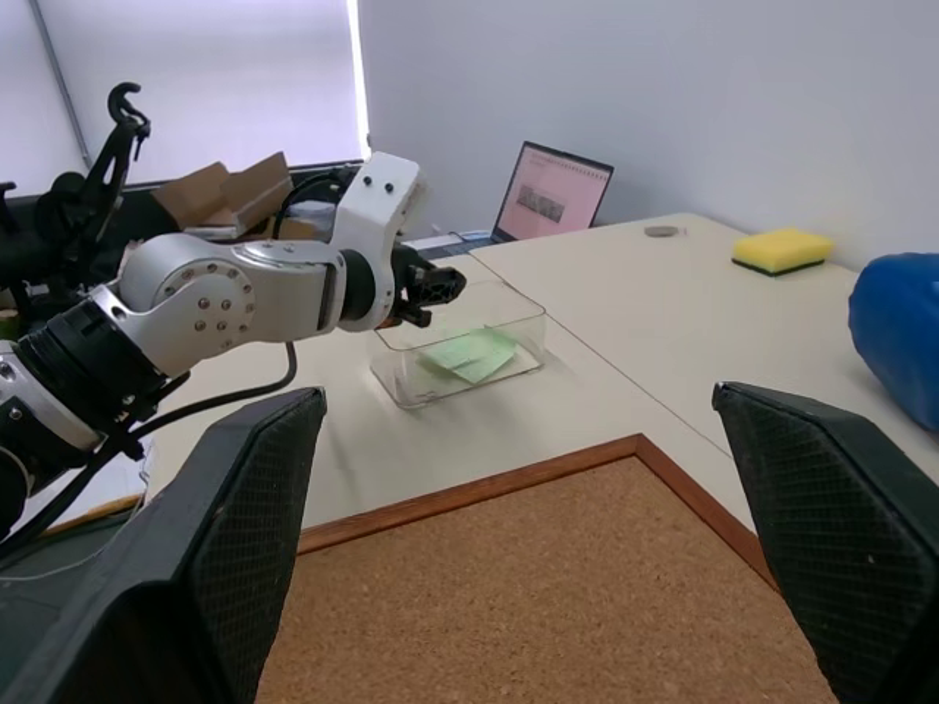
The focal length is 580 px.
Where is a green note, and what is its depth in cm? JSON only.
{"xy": [480, 352], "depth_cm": 54.0}
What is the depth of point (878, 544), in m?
0.063
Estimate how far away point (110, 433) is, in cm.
28.3
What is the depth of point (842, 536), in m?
0.069
